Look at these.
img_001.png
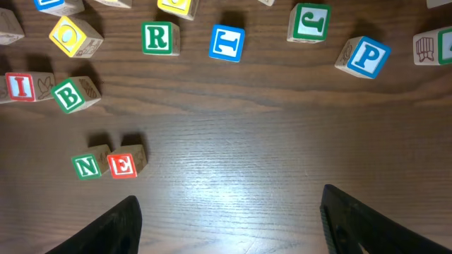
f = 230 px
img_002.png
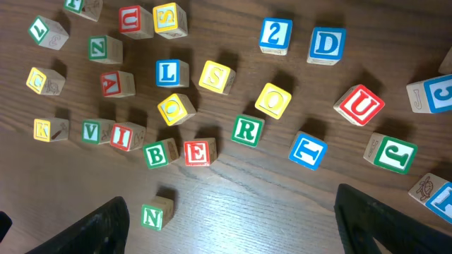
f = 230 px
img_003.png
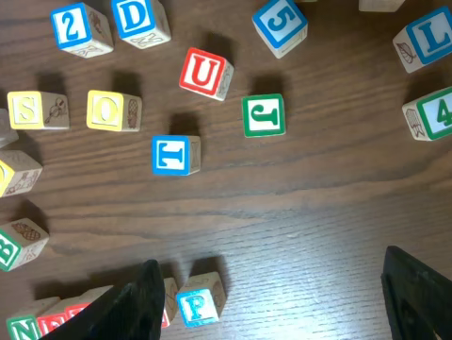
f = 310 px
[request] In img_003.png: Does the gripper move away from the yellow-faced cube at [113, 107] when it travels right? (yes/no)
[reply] yes
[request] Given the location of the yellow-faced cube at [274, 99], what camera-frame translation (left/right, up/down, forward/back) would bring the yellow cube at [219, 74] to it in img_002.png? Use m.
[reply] right: 0.057 metres, down: 0.029 metres, back: 0.013 metres
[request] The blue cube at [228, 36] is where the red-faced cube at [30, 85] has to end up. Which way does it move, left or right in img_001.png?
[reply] right
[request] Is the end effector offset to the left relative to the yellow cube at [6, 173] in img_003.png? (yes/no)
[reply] no
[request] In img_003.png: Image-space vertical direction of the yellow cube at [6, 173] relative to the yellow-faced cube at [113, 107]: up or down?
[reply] down
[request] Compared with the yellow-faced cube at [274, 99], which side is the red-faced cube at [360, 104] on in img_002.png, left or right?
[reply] right
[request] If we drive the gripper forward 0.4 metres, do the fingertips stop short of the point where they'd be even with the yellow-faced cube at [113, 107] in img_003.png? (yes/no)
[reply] no
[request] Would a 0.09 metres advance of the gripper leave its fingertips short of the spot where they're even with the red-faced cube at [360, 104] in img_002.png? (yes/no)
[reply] yes
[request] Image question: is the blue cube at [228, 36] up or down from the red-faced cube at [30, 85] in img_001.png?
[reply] up
